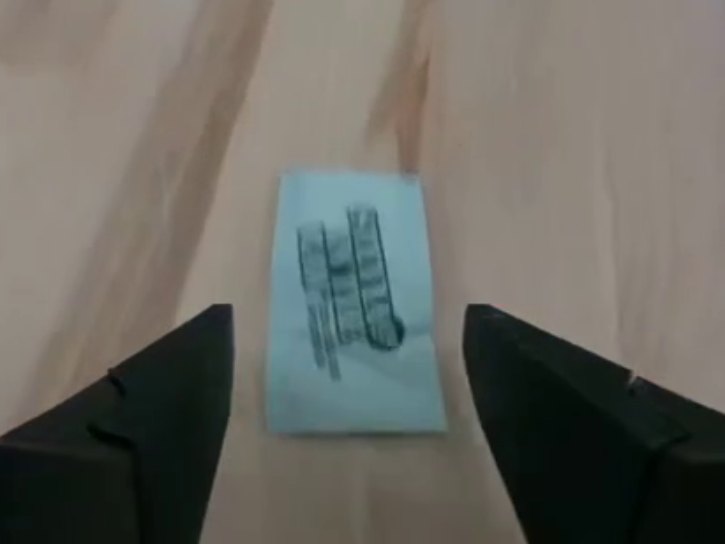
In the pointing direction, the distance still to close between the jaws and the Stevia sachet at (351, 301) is 1.5 cm.
